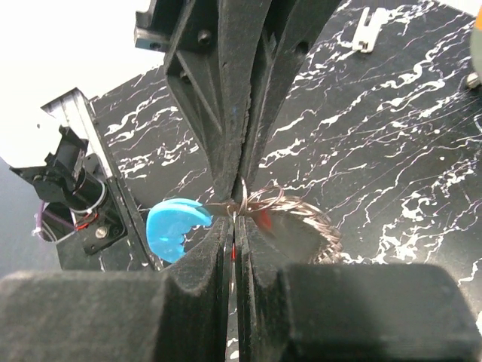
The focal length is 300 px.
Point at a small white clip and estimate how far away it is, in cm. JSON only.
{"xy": [365, 37], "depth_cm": 53.6}
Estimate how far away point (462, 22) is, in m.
0.543
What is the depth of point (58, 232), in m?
0.482
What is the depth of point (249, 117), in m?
0.140
